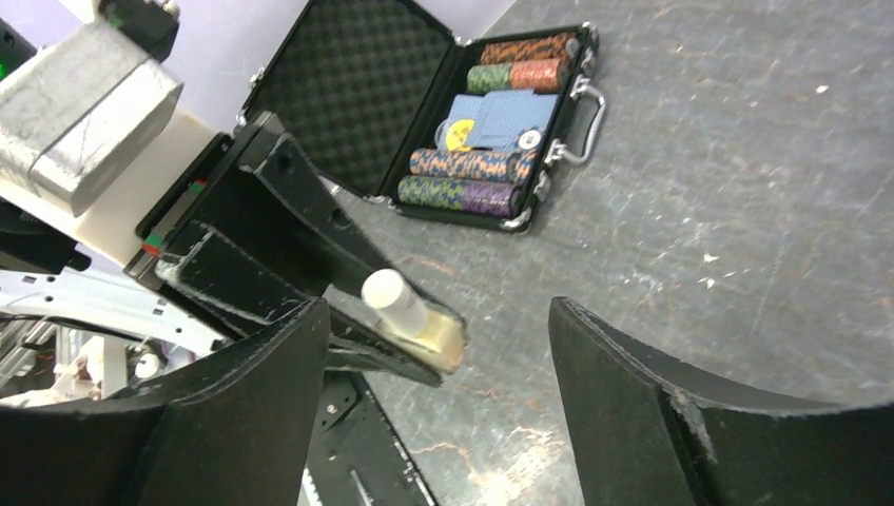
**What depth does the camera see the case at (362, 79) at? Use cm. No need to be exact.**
63

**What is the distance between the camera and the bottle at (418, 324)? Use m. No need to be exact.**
0.18

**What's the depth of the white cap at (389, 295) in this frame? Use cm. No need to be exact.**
16

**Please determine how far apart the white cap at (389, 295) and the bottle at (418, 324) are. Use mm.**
24

